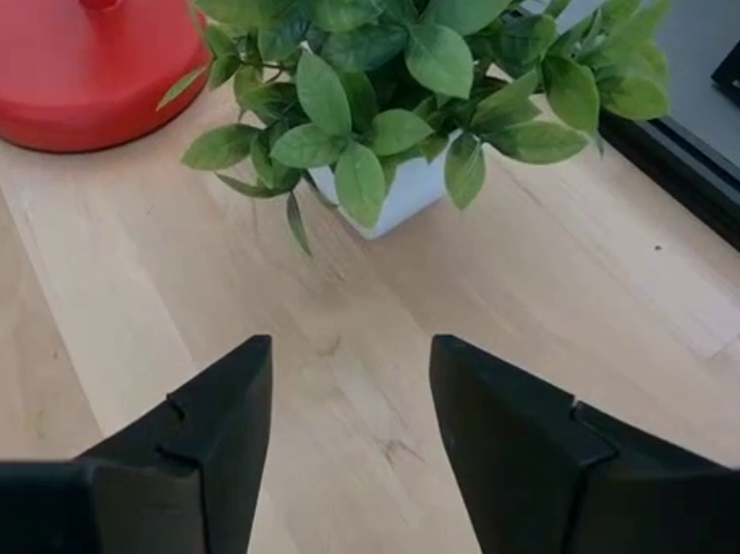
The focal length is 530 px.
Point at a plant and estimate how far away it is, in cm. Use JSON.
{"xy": [358, 52], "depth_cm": 14.8}
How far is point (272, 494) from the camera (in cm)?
20.1
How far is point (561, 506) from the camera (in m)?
0.063
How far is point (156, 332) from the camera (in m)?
0.235
